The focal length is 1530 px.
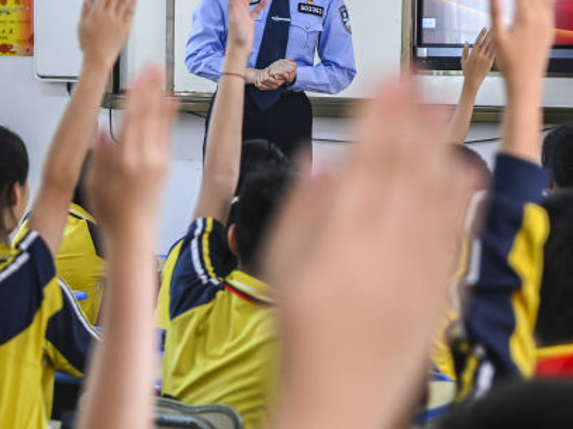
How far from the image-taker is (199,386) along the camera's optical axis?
114 inches

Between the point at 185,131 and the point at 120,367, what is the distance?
5728mm

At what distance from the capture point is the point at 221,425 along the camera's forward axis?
8.78 feet

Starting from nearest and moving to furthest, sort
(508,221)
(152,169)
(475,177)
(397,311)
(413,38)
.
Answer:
1. (397,311)
2. (475,177)
3. (152,169)
4. (508,221)
5. (413,38)

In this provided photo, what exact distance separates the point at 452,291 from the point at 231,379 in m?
0.81

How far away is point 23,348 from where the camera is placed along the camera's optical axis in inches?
91.0

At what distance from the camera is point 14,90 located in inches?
282

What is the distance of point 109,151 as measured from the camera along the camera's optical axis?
1.01 m

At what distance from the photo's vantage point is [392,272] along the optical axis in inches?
21.8

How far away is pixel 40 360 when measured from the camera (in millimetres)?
2380

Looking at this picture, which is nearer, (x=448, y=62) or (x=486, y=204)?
(x=486, y=204)

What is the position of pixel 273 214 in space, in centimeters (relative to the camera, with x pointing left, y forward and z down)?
(2, 278, 0)

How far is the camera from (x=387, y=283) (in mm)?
555

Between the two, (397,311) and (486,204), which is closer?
(397,311)

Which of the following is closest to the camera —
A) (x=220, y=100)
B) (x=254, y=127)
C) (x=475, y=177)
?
(x=475, y=177)

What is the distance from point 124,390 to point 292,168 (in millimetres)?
2677

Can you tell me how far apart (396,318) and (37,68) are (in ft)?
21.7

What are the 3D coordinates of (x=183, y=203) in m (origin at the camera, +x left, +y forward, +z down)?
(0.46, 6.81, -0.05)

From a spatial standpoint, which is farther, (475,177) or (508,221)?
(508,221)

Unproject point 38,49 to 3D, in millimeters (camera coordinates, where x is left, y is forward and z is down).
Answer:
(1133, 7010, -753)

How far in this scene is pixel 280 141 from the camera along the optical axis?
5348 millimetres

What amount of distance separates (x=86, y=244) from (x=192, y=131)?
272 cm

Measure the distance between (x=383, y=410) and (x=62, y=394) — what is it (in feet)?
8.24
